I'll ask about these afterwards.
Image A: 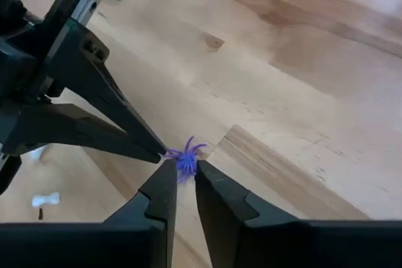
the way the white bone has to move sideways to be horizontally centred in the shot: right.
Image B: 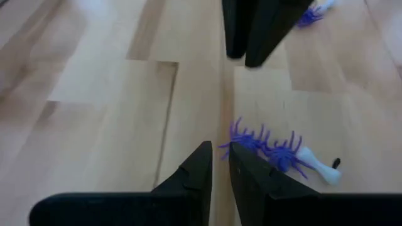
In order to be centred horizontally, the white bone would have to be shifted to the left.
